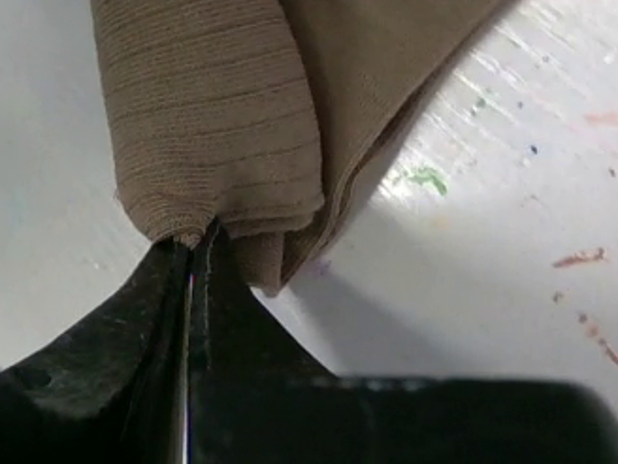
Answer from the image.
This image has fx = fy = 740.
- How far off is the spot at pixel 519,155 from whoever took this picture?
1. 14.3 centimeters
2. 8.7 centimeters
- 1
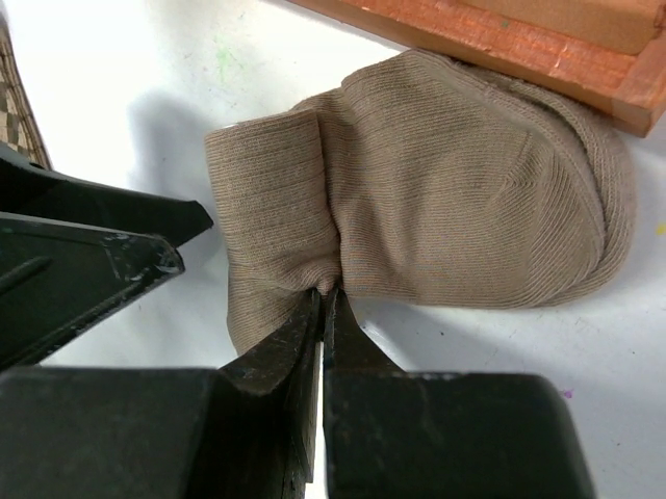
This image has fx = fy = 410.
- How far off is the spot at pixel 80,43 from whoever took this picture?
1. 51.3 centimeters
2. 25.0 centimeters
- 2
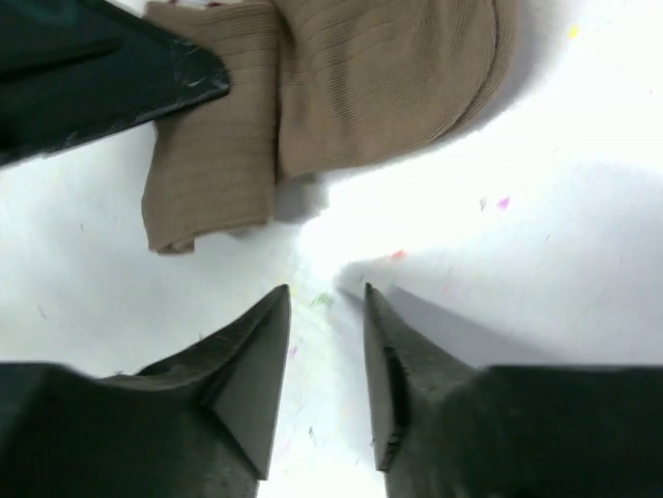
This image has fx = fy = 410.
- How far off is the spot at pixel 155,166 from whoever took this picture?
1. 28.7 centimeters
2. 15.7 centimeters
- 2
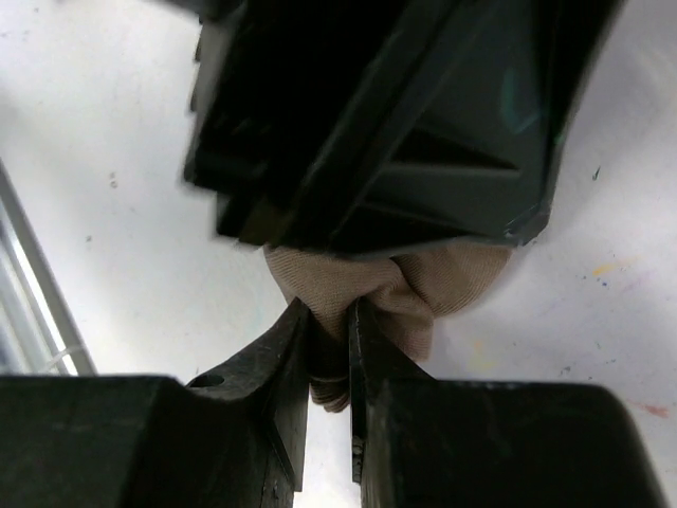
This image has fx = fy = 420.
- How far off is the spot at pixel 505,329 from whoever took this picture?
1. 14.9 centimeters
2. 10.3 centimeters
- 1
